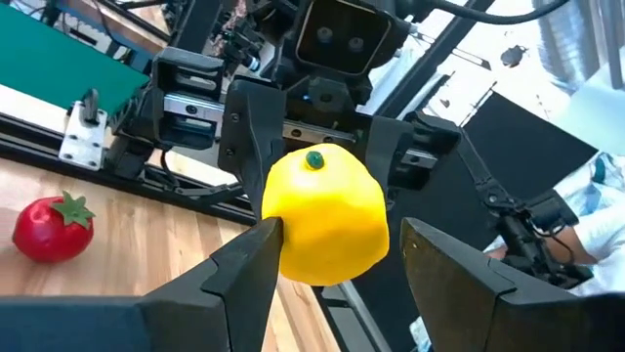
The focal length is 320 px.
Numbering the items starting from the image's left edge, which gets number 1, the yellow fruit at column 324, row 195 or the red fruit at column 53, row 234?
the red fruit

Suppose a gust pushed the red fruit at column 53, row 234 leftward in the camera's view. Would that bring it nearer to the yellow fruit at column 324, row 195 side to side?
no

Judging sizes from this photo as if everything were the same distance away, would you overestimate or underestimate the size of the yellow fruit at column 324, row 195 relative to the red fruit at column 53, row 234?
overestimate

